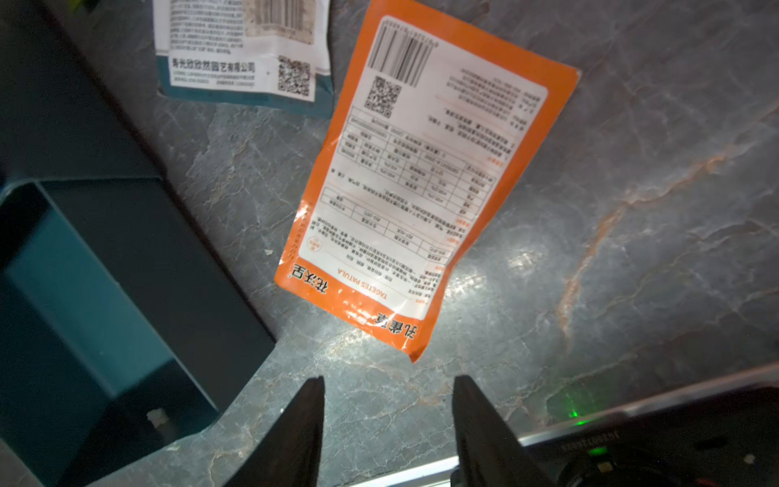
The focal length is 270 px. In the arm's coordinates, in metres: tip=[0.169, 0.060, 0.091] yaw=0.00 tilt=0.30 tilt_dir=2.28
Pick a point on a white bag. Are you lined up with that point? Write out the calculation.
White bag: pixel (244, 46)
Spot straight below the gripper: (412, 291)
Error right in the picture ≈ -0.093 m
Error up in the picture ≈ 0.131 m
Picture right, in the arm's axes = (cos(yaw), sin(yaw)) = (cos(0.00), sin(0.00)) = (1.000, 0.000)
Picture up, in the arm's axes = (-sin(yaw), cos(yaw)) = (0.000, 1.000)
Move = error right × picture right + error up × picture up = -0.093 × (1.000, 0.000) + 0.131 × (0.000, 1.000) = (-0.093, 0.131) m
Target = tip + move = (0.169, 0.060) + (-0.093, 0.131) = (0.076, 0.191) m
Length of the move = √((-0.093)² + 0.131²) = 0.161 m
Lined up (within 0.02 m)? 0.161 ≥ 0.02, so no
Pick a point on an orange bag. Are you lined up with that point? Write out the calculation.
Orange bag: pixel (421, 177)
Spot straight below the gripper: (412, 291)
Error right in the picture ≈ 0.003 m
Error up in the picture ≈ 0.067 m
Picture right, in the arm's axes = (cos(yaw), sin(yaw)) = (cos(0.00), sin(0.00)) = (1.000, 0.000)
Picture up, in the arm's axes = (-sin(yaw), cos(yaw)) = (0.000, 1.000)
Move = error right × picture right + error up × picture up = 0.003 × (1.000, 0.000) + 0.067 × (0.000, 1.000) = (0.003, 0.067) m
Target = tip + move = (0.169, 0.060) + (0.003, 0.067) = (0.172, 0.127) m
Length of the move = √(0.003² + 0.067²) = 0.067 m
Lined up (within 0.02 m)? 0.067 ≥ 0.02, so no
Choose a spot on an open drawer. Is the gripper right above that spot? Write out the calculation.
Open drawer: pixel (84, 295)
Spot straight below the gripper: (412, 291)
Error right in the picture ≈ -0.277 m
Error up in the picture ≈ -0.028 m
Picture right, in the arm's axes = (cos(yaw), sin(yaw)) = (cos(0.00), sin(0.00)) = (1.000, 0.000)
Picture up, in the arm's axes = (-sin(yaw), cos(yaw)) = (0.000, 1.000)
Move = error right × picture right + error up × picture up = -0.277 × (1.000, 0.000) + (-0.028) × (0.000, 1.000) = (-0.277, -0.028) m
Target = tip + move = (0.169, 0.060) + (-0.277, -0.028) = (-0.108, 0.032) m
Length of the move = √((-0.277)² + (-0.028)²) = 0.278 m
Lined up (within 0.02 m)? 0.278 ≥ 0.02, so no
